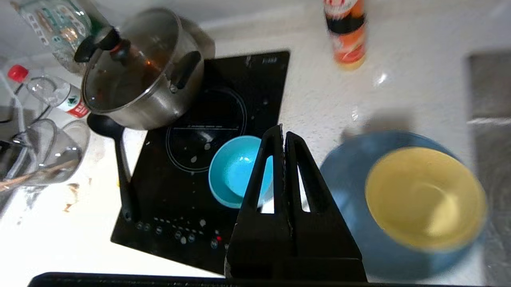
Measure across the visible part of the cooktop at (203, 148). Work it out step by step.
Physical size ≈ 42.4 cm
Endpoints: (165, 257), (237, 56)
Apparent size = √((237 - 165)² + (257 - 56)²) = 214 px
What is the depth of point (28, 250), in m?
0.58
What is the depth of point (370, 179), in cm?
32.7
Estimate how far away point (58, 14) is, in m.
0.62
